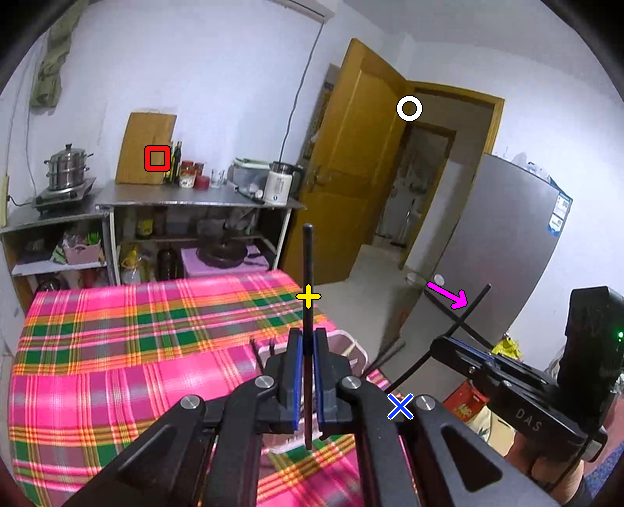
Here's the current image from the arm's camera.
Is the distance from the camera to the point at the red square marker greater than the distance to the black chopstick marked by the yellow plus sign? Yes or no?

Yes.

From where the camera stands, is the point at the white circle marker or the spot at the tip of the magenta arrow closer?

The spot at the tip of the magenta arrow.

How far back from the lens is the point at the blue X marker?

Approx. 68 millimetres.

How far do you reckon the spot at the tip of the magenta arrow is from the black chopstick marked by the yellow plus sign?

Approx. 1128 millimetres.

